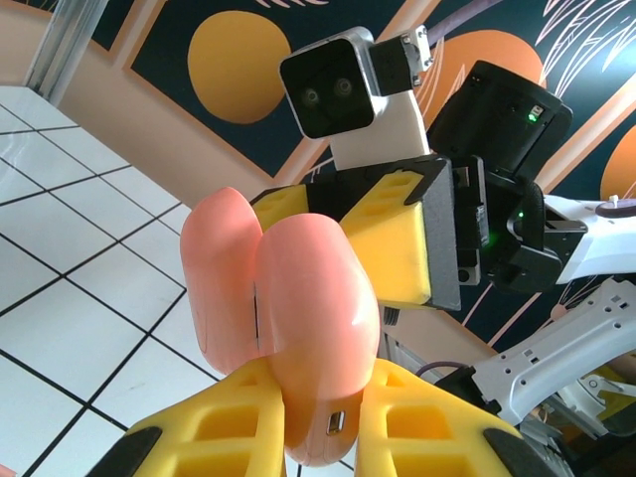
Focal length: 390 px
the surface at [149, 160] depth value = 71cm
shallower of the surface at [196, 276] and the surface at [573, 416] = The surface at [196, 276]
the surface at [320, 409] z-depth = 7cm
camera-to-surface at [444, 236] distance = 14cm
the surface at [421, 426] distance from lens = 7cm
